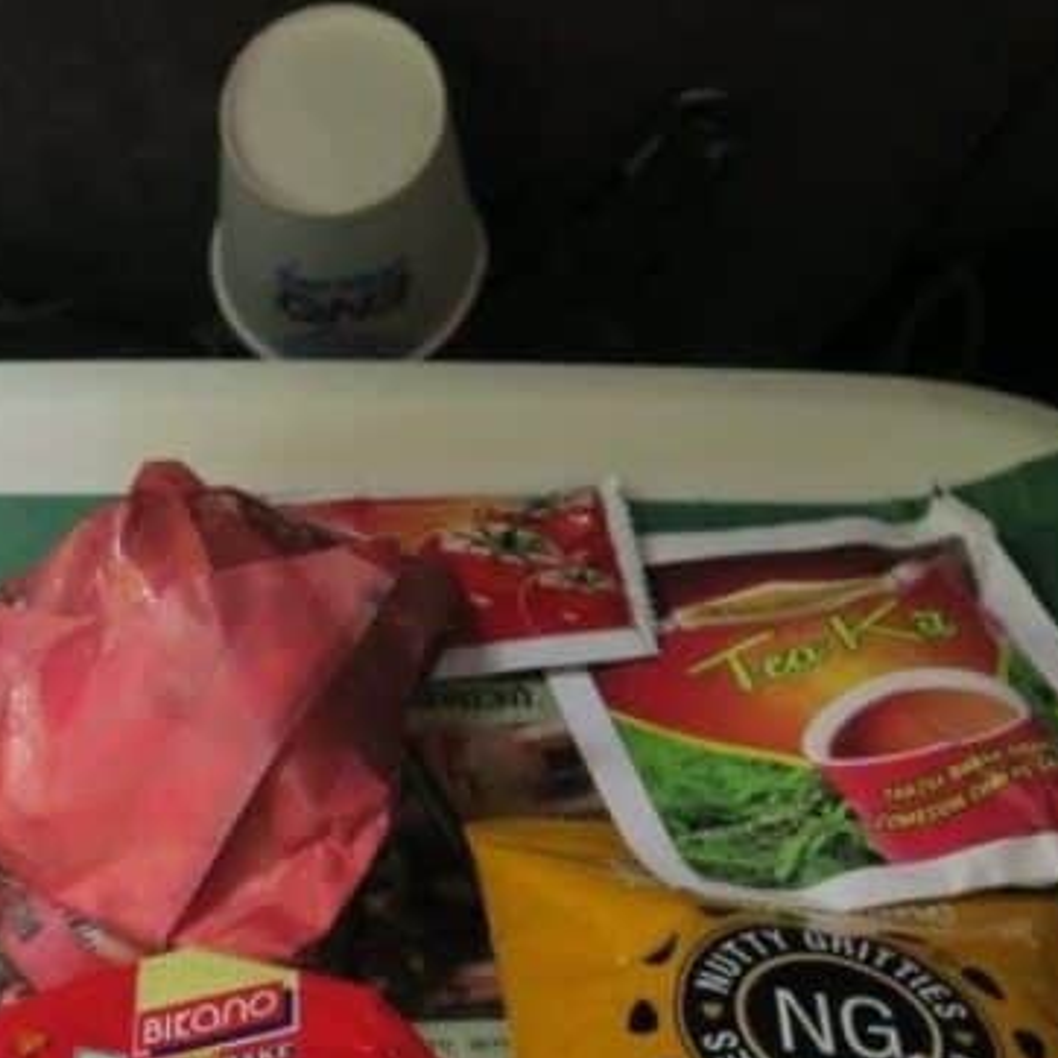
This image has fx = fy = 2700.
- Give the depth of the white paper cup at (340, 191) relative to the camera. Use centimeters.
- 48.4 centimetres
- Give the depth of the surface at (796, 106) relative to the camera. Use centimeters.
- 52.3 centimetres
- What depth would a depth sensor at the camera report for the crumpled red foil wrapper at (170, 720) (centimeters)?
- 42.2 centimetres
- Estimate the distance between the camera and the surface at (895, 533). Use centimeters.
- 48.1 centimetres
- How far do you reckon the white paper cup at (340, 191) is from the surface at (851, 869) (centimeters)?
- 15.4 centimetres
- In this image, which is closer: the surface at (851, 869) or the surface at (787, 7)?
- The surface at (851, 869)
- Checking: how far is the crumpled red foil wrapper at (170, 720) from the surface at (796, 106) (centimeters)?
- 20.1 centimetres
